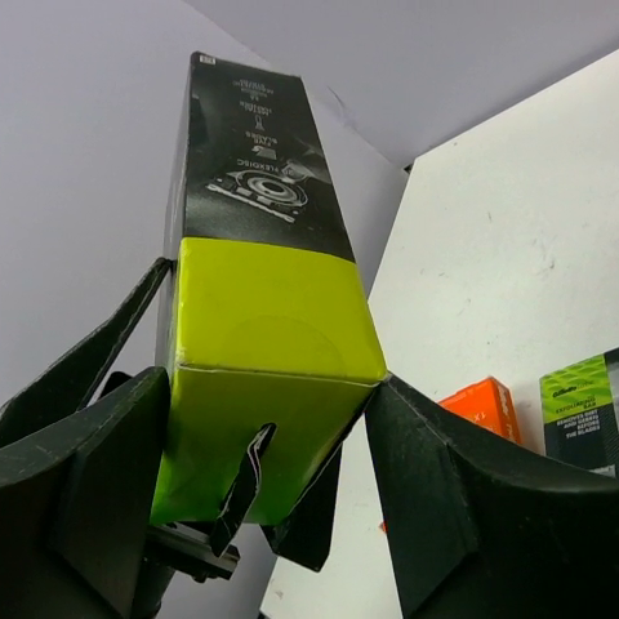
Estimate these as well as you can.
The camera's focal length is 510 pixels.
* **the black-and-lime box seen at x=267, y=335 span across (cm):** 5.1
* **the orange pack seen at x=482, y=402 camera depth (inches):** 16.5
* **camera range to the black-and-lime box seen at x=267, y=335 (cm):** 11.8
